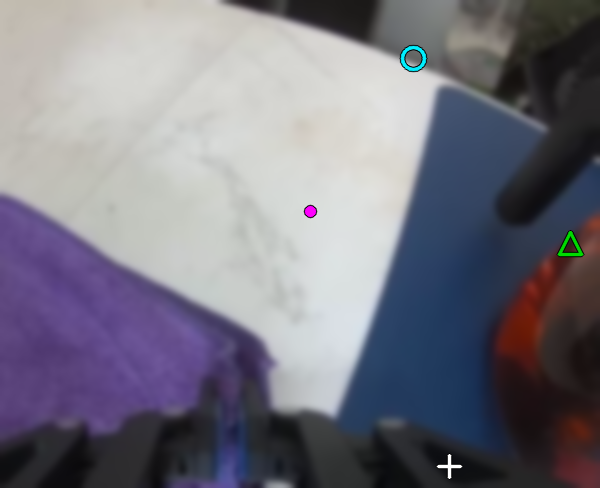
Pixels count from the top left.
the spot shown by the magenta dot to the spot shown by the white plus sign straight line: 18.1 cm
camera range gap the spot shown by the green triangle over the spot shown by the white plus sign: 10.0 cm
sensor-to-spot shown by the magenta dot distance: 24.8 cm
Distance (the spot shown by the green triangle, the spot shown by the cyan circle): 178.1 cm
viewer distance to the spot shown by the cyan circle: 176.5 cm
